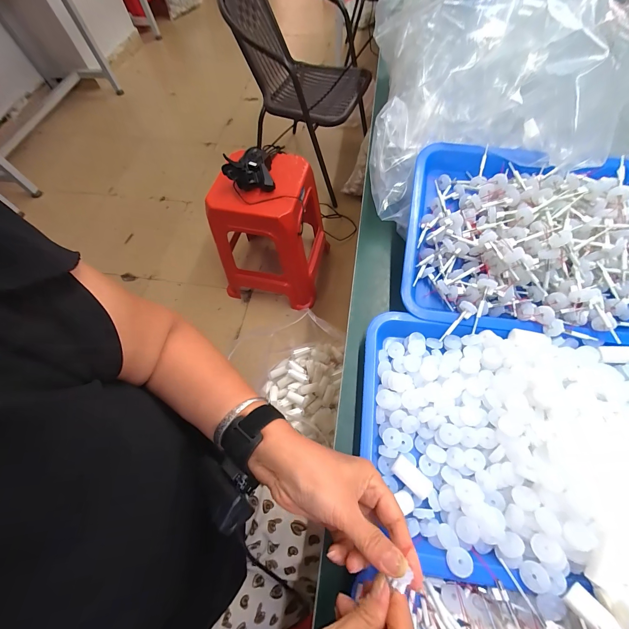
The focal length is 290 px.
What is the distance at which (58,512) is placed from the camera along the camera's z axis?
196 millimetres

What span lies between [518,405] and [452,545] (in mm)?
153

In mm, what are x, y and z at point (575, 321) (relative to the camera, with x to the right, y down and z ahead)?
(312, 8, 348)

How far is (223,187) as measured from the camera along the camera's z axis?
922 millimetres

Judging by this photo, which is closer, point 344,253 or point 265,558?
point 265,558

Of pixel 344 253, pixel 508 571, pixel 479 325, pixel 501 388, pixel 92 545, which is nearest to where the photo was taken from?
pixel 92 545

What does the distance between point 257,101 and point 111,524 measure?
2.659m

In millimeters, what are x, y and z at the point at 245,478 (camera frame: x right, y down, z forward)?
(-63, 149, 263)

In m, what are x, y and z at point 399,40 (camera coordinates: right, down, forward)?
(0.150, -0.481, 0.509)

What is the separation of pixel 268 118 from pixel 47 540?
1.599m

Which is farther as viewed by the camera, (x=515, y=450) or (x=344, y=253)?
(x=344, y=253)

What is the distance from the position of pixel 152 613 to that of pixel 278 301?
107.6 centimetres

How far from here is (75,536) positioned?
0.204 meters

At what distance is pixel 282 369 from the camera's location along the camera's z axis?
713 millimetres

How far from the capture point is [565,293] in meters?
0.344

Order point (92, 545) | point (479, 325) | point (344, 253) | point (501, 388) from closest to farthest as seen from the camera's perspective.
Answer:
point (92, 545), point (501, 388), point (479, 325), point (344, 253)

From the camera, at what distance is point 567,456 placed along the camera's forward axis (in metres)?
0.273

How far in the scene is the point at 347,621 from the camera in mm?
203

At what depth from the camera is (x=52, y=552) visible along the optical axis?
0.632ft

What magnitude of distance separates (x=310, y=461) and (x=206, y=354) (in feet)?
0.504

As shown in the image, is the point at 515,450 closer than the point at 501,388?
Yes

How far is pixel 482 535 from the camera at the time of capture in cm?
26.8

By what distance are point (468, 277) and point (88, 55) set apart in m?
2.750
